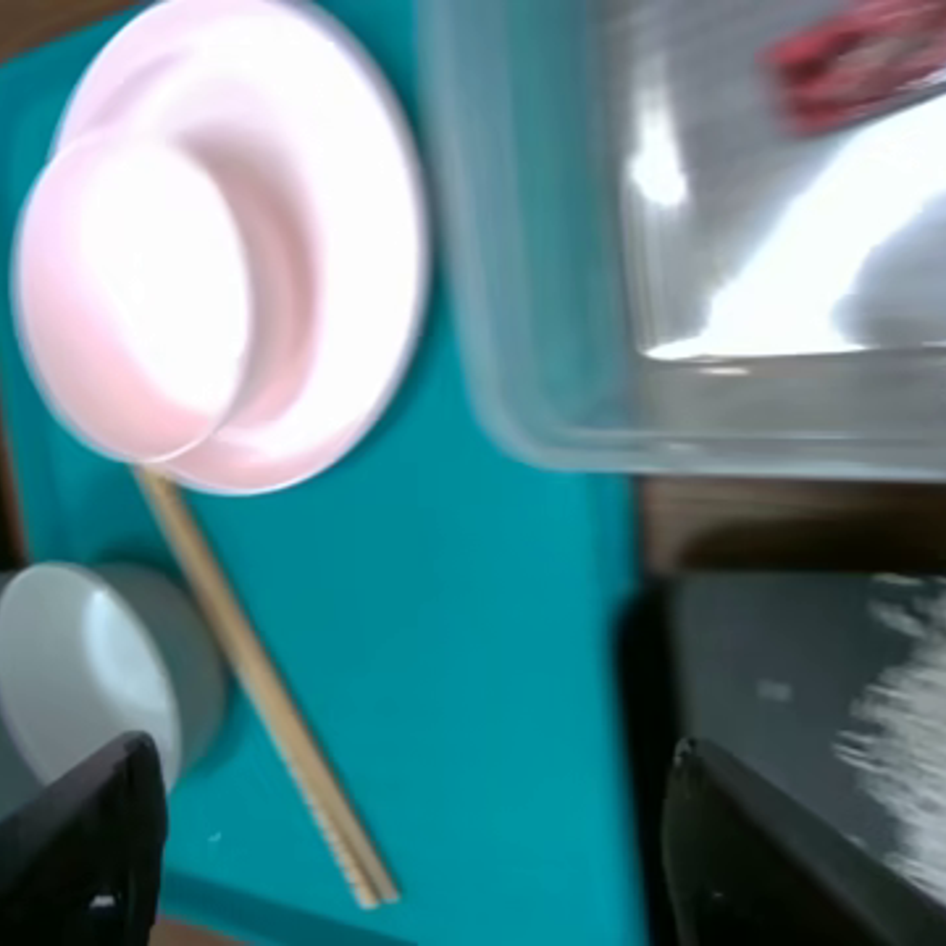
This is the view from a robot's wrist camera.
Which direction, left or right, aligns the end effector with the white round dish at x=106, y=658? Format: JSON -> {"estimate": "left"}
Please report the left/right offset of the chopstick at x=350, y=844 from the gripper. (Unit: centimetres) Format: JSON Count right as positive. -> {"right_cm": -2.7}
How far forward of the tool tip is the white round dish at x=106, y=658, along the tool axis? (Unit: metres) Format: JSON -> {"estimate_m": 0.275}
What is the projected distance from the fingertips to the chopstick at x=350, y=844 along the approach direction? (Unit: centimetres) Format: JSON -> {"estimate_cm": 19.8}
